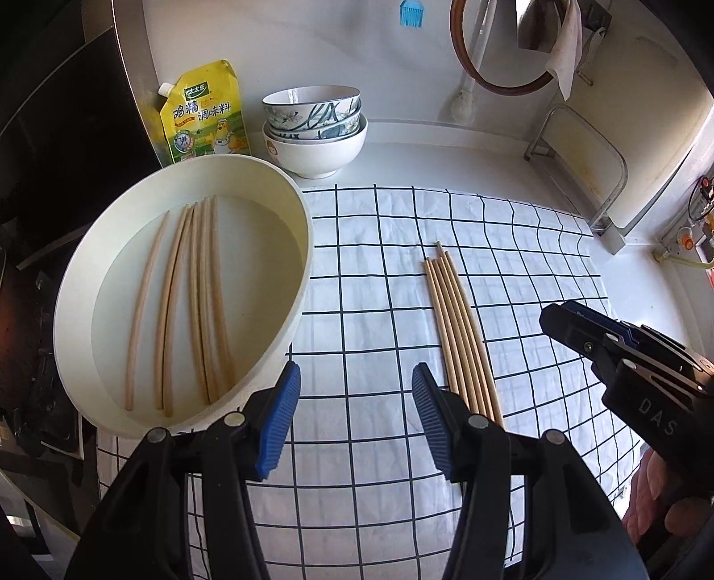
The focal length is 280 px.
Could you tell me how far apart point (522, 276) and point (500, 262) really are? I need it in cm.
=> 4cm.
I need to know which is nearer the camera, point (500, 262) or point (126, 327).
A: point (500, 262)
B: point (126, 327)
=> B
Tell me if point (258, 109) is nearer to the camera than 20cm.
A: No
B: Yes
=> A
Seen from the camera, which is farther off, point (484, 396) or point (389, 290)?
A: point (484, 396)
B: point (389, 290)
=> B
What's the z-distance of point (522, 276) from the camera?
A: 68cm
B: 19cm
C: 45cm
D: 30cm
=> D
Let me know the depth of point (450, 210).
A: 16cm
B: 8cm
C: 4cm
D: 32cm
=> D
